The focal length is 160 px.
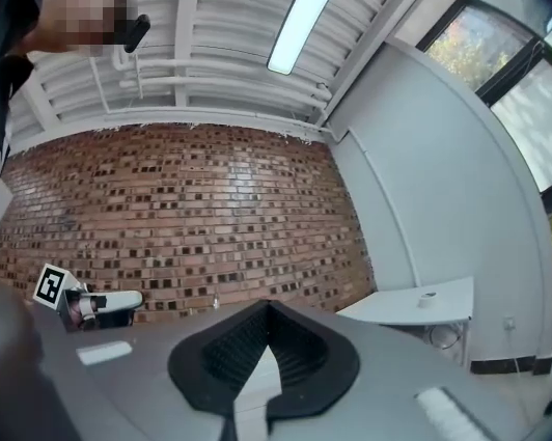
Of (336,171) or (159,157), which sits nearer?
(159,157)

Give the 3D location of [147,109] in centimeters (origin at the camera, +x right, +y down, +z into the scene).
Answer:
(-110.7, -98.1, 96.2)

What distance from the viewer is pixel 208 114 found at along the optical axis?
1262mm

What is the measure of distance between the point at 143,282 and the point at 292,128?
6.465ft

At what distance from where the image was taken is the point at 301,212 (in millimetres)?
1243

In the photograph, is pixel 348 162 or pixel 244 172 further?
pixel 348 162

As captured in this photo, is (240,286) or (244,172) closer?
(240,286)

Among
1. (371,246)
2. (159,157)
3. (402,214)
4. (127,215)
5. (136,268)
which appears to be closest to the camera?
(136,268)

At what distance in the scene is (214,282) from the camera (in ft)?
2.718

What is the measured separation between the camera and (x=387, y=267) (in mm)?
1166

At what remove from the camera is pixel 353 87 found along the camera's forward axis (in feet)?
4.325

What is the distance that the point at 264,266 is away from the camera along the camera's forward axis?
0.972 meters

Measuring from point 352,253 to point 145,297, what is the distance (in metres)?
1.522

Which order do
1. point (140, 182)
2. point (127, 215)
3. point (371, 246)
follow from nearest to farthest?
point (127, 215) → point (140, 182) → point (371, 246)

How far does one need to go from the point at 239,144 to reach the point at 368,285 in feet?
5.586

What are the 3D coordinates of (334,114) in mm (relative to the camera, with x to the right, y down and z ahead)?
(714, -1283, 1641)

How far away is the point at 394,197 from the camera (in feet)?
3.654

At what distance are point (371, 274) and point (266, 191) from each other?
1210 mm

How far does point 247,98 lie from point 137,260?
6.077ft

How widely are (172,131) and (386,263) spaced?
2.176 metres

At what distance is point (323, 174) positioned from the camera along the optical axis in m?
1.530

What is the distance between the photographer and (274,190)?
1.229m

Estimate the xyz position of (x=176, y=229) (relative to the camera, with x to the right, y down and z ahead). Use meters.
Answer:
(-0.604, 0.055, 0.856)
